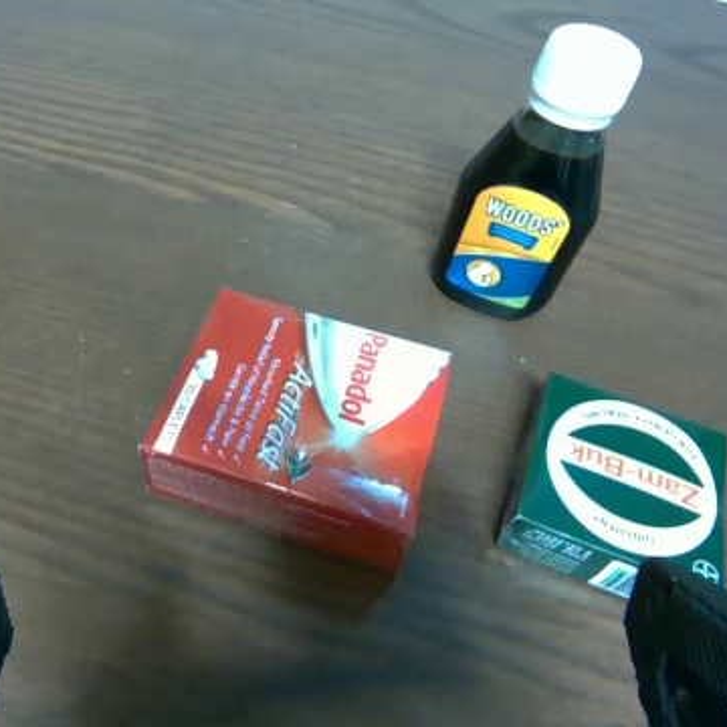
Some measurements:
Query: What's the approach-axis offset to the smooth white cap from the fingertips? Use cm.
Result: Approximately 15.4 centimetres.
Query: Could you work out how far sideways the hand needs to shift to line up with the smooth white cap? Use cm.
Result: 9.0 centimetres to the right.
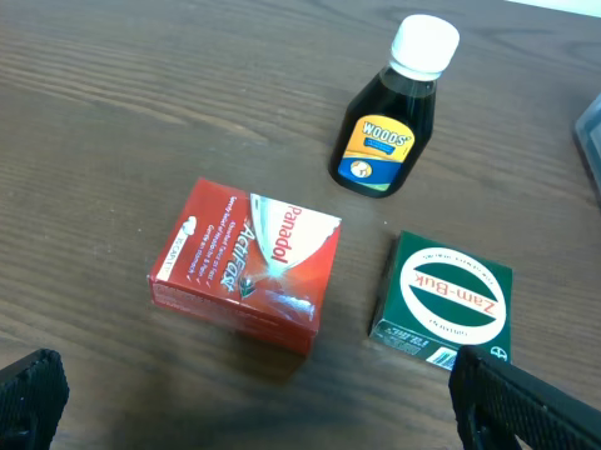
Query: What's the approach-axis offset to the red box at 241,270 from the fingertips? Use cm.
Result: Approximately 10.3 centimetres.
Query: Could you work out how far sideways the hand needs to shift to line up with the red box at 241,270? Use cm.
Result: 0.3 centimetres to the left.
